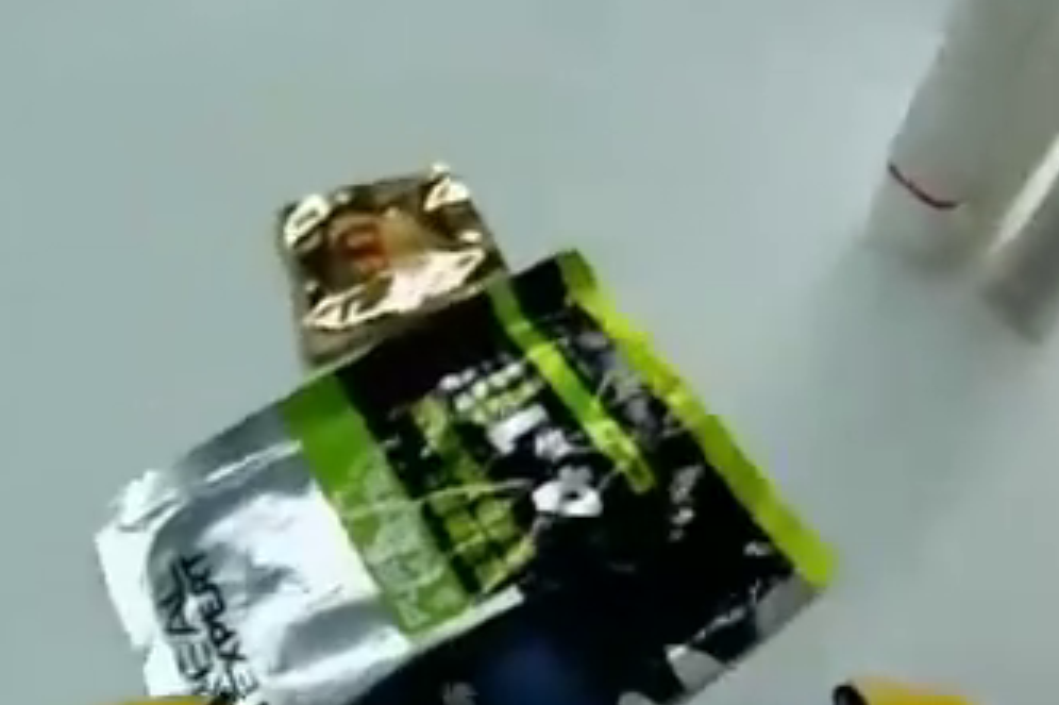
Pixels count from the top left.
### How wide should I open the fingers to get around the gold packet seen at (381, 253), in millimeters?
Close to 62 millimeters.

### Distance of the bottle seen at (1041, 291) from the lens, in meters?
Roughly 0.169 meters.

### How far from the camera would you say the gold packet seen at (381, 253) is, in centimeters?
The camera is 19.9 centimeters from the gold packet seen at (381, 253).

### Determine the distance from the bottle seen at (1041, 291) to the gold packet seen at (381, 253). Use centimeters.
My estimate is 21.5 centimeters.

